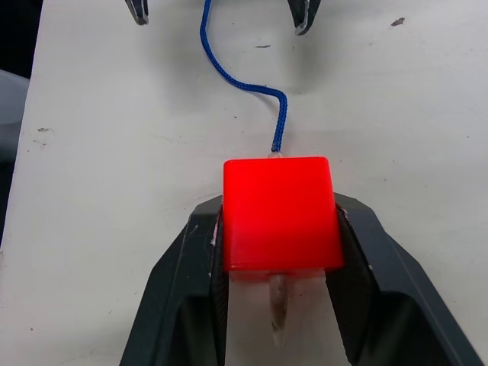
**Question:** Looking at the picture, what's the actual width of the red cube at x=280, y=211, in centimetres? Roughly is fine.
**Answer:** 3 centimetres

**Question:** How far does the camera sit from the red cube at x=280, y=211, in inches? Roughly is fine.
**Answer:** 3 inches

